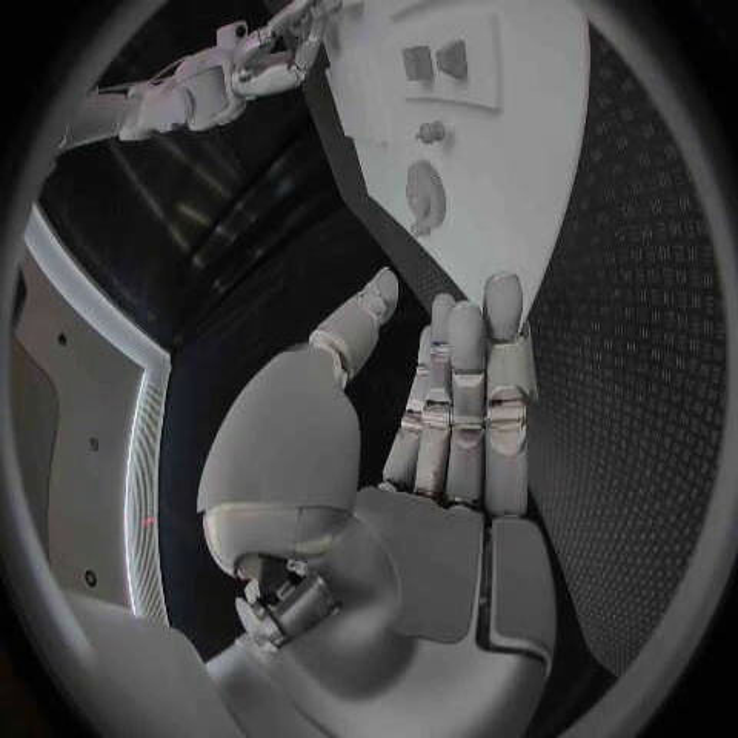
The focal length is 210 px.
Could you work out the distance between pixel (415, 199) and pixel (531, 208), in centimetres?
about 13 centimetres
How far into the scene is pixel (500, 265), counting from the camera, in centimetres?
about 15 centimetres
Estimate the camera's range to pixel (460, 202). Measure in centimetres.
about 16 centimetres
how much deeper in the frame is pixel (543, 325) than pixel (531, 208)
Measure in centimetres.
about 4 centimetres
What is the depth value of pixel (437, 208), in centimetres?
about 18 centimetres
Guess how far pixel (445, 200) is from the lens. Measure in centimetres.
about 18 centimetres
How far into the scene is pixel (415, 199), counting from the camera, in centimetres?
about 20 centimetres
